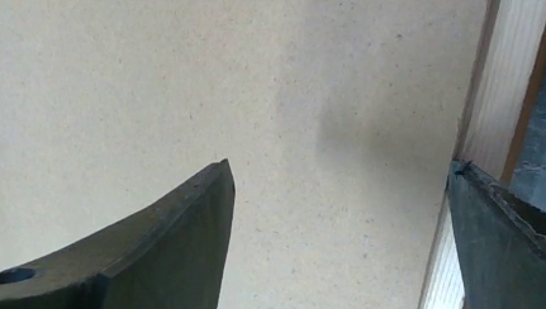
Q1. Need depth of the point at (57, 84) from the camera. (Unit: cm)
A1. That's 26.6 cm.

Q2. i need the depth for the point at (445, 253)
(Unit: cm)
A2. The depth is 16.6 cm.

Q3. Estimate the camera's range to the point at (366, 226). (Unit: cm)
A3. Roughly 18.4 cm from the viewpoint.

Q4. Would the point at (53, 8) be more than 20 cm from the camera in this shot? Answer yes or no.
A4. Yes

